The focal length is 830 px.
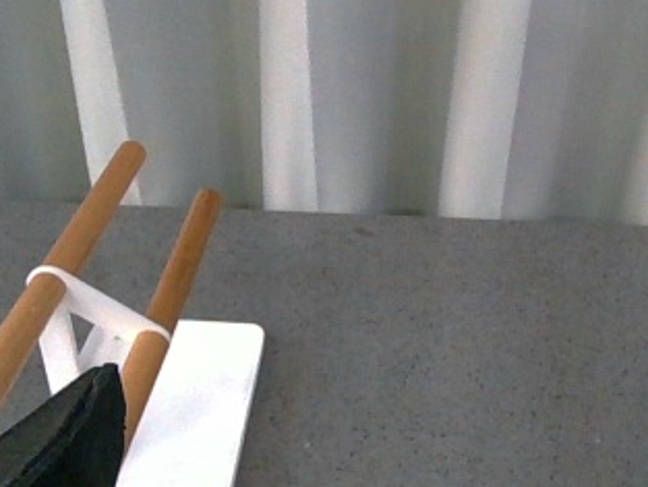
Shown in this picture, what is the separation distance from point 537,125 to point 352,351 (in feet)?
0.769

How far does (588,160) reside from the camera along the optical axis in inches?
26.02

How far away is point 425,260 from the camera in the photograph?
62.1 cm

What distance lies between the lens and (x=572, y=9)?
0.572 metres

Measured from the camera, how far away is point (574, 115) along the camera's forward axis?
62.9cm

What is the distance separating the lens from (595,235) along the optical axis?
0.652 m

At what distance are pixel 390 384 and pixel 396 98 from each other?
242 mm

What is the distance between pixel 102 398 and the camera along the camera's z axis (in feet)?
0.316

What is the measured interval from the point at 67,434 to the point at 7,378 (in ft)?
0.779

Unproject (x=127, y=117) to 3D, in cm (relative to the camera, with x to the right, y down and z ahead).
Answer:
(-14.5, -9.4, 62.2)

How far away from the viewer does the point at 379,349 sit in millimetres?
530

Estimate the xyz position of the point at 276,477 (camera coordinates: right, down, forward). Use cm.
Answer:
(-2.4, 12.3, 44.1)

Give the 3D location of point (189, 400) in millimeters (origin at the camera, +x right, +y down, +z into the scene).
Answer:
(-77, 90, 483)

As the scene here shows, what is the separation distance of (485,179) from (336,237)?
0.126 meters

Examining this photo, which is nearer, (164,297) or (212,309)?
(164,297)

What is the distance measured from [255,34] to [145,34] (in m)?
0.079

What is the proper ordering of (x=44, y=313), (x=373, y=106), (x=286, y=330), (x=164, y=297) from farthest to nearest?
(x=373, y=106) → (x=286, y=330) → (x=164, y=297) → (x=44, y=313)

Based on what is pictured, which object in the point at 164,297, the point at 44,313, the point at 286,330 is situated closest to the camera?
the point at 44,313

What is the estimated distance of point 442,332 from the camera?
54.5cm

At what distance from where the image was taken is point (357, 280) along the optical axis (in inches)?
23.47

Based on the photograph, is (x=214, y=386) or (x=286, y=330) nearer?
(x=214, y=386)

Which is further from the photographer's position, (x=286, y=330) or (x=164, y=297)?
(x=286, y=330)

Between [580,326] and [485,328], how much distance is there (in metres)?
0.065
